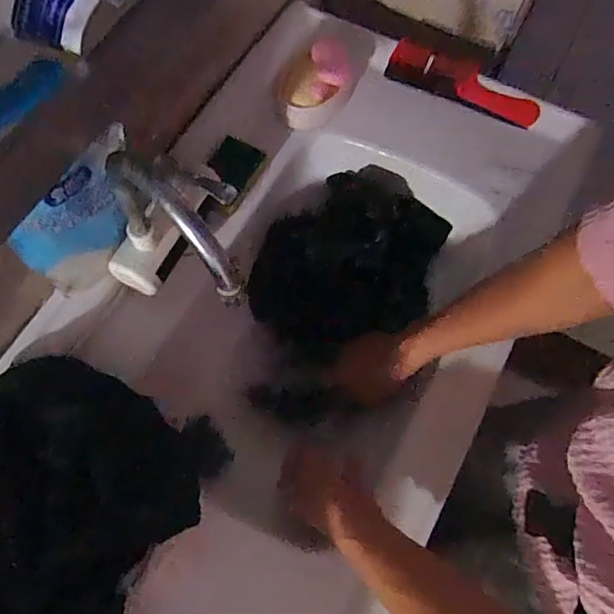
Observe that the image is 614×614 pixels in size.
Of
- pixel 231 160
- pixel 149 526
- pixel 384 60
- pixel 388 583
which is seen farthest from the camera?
pixel 384 60

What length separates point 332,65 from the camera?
0.662 m

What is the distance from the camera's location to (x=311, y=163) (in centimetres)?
67.5

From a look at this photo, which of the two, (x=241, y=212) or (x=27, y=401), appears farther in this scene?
(x=241, y=212)

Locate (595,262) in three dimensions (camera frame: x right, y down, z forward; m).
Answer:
(0.216, -0.034, 0.388)

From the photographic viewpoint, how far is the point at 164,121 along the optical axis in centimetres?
59.2

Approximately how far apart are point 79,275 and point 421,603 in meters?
0.427

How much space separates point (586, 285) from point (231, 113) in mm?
459

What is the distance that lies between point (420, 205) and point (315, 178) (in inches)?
5.78

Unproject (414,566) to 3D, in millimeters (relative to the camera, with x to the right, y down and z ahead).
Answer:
(85, 206, 418)

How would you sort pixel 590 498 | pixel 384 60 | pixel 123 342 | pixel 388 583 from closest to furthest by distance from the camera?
pixel 590 498
pixel 388 583
pixel 123 342
pixel 384 60

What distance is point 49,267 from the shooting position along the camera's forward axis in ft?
1.626

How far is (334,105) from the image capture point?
0.665m

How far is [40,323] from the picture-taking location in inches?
20.70

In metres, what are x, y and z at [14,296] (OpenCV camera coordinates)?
(-0.293, -0.011, 0.500)

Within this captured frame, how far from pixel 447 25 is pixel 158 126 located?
46.3 cm

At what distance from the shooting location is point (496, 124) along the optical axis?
68.5 cm

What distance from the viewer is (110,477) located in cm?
50.2

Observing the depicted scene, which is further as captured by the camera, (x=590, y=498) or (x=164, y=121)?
(x=164, y=121)

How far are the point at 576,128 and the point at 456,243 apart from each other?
0.209 m

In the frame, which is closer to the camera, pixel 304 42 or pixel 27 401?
pixel 27 401

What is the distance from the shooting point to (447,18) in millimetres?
733

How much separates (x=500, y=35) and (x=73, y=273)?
2.147ft
